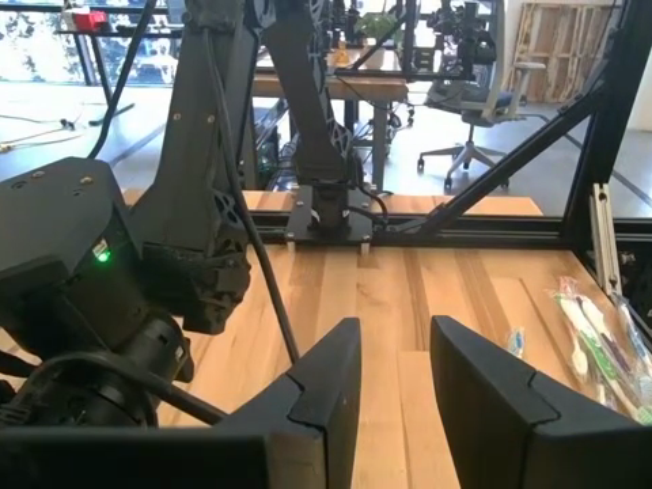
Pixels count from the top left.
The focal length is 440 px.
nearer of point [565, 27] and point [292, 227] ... Point [292, 227]
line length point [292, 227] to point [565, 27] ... 468.9 centimeters
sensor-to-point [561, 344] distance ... 45.9 centimeters
